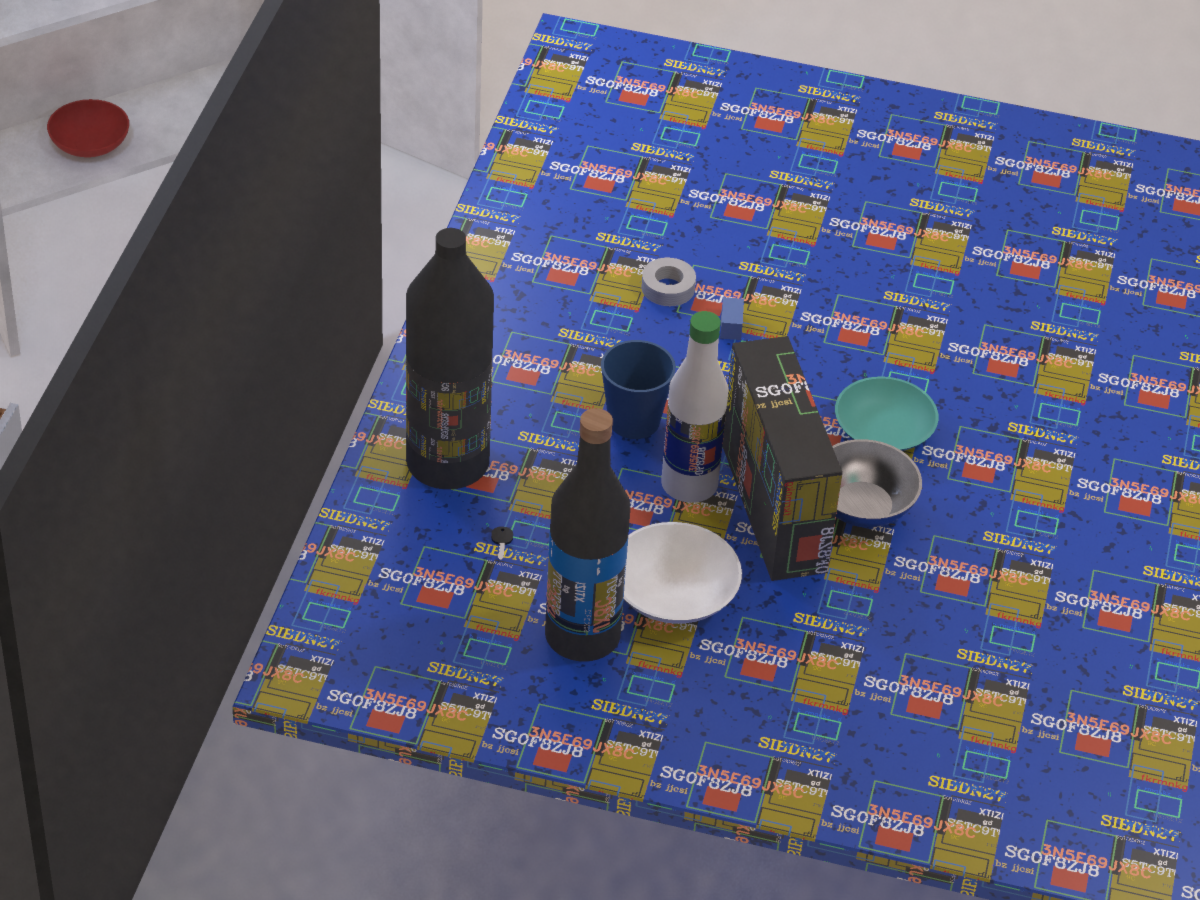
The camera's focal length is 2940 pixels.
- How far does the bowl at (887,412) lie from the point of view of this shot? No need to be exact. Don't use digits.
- ten feet
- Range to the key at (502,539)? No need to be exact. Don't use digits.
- ten feet
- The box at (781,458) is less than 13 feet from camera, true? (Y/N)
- Y
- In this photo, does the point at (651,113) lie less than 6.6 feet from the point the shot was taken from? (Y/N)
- N
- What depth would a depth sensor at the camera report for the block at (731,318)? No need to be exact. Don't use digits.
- eleven feet
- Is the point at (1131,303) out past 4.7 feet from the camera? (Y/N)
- Y
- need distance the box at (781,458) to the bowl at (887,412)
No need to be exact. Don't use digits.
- one foot
